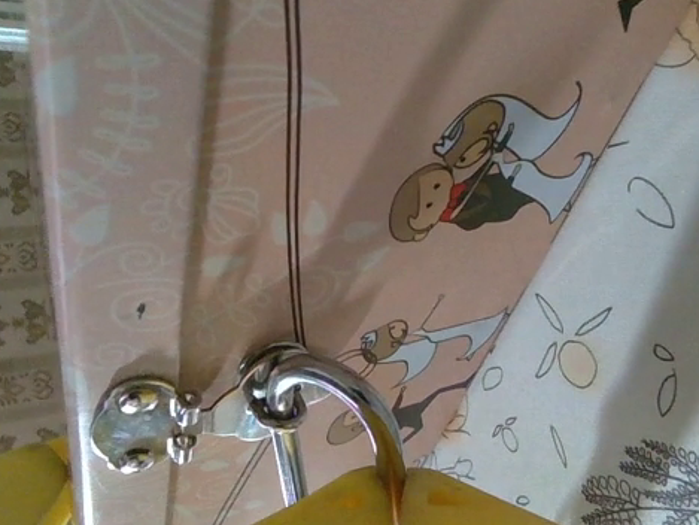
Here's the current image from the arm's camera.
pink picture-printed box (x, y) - <175, 145>
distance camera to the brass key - not in this picture
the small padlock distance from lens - 3.4 inches
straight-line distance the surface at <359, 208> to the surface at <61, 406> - 27.0 inches
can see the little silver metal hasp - true
